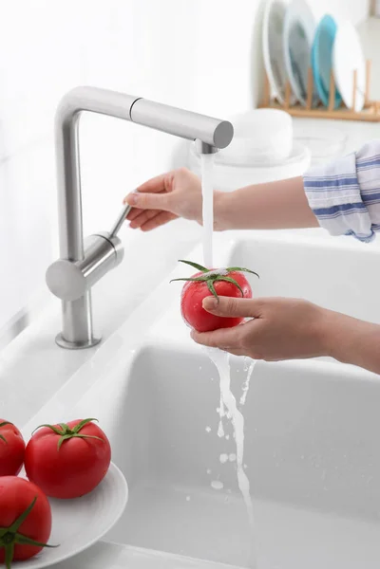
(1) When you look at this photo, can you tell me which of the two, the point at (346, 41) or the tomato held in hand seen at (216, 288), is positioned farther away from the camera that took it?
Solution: The farther one is the point at (346, 41).
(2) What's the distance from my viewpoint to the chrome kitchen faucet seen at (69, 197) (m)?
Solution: Roughly 1.5 metres.
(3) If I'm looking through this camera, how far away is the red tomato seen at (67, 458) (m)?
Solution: 1.2 metres from the camera.
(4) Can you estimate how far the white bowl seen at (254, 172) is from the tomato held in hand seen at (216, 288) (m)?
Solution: Somewhere around 0.7 metres.
